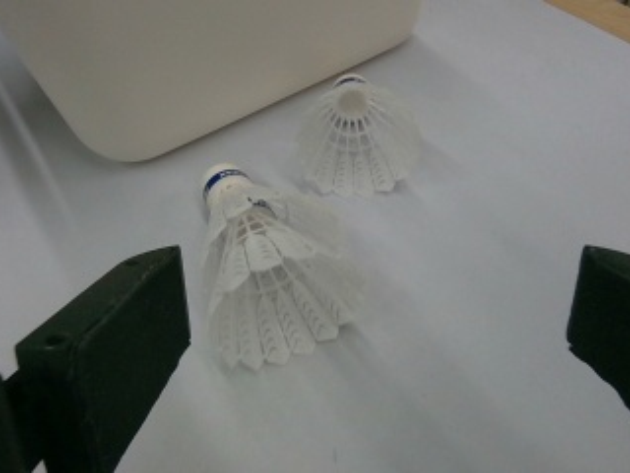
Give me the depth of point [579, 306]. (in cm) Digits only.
8.4

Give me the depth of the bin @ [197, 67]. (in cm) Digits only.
22.2

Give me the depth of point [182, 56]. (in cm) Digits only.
21.2

